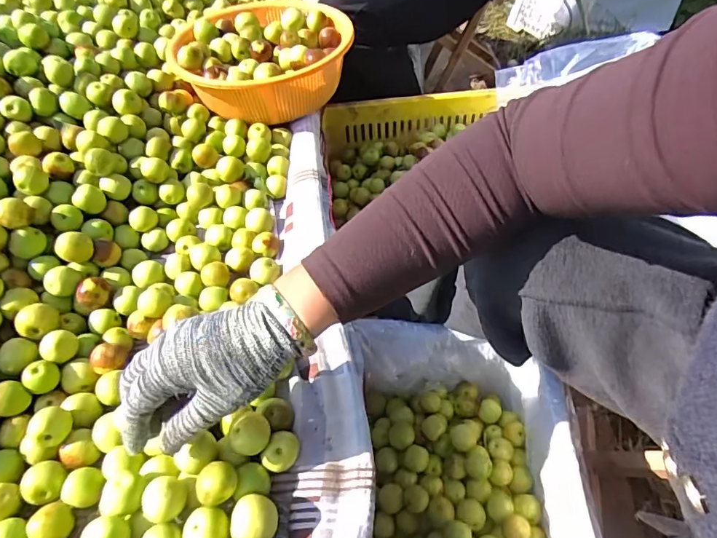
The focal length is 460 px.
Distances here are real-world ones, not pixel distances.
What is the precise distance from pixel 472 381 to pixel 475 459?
4.71 inches

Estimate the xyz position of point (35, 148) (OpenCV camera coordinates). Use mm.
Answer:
(-393, -147, 569)

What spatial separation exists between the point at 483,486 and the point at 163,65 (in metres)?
0.759

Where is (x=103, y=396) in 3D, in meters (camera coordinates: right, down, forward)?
(-0.242, 0.121, 0.449)

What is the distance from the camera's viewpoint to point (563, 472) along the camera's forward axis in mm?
532

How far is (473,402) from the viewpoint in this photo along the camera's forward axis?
70.3 cm

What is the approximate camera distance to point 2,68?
24.14 inches

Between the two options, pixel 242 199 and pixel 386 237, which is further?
pixel 242 199

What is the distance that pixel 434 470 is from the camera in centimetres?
63.3

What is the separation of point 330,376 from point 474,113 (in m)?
0.694

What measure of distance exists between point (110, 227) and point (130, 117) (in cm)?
16.4

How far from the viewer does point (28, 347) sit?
467 mm

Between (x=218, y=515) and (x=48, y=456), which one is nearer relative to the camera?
(x=218, y=515)

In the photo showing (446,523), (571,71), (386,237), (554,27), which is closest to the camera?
(386,237)

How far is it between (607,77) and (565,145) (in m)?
0.044

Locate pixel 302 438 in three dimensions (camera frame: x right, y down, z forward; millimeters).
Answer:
(-50, 153, 422)

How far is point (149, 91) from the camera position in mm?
680

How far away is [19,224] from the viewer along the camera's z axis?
0.511 m

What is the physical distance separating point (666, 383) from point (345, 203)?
60.8 cm

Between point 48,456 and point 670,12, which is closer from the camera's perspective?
point 48,456

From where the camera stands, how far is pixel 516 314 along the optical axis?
1.515ft

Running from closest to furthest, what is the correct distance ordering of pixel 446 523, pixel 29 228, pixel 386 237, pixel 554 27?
pixel 386 237 < pixel 29 228 < pixel 446 523 < pixel 554 27

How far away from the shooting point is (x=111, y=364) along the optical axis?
46.3 cm
